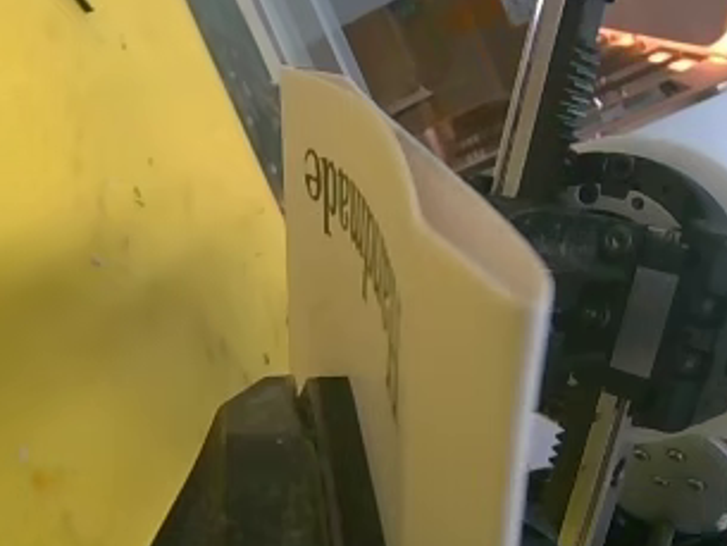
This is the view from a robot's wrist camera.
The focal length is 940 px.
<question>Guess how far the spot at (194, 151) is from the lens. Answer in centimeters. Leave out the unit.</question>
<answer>36.7</answer>
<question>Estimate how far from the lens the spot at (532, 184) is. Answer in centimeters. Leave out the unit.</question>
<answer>18.2</answer>
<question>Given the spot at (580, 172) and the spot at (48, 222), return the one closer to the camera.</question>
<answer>spot at (580, 172)</answer>
